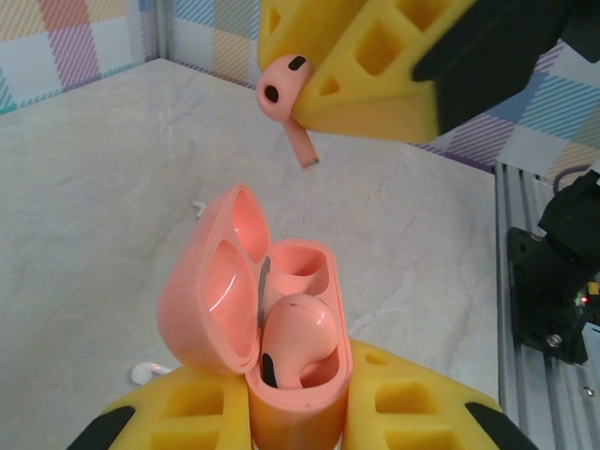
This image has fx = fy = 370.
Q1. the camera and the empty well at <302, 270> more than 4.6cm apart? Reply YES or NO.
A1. YES

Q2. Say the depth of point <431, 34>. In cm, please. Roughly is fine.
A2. about 7cm

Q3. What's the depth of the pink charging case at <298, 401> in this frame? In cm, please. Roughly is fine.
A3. about 6cm

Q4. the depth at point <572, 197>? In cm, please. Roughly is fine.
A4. about 35cm

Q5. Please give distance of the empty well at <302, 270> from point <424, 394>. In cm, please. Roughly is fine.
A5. about 5cm

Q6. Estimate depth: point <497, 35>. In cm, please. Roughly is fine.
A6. about 7cm

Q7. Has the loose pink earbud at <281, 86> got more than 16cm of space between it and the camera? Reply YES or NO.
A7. NO

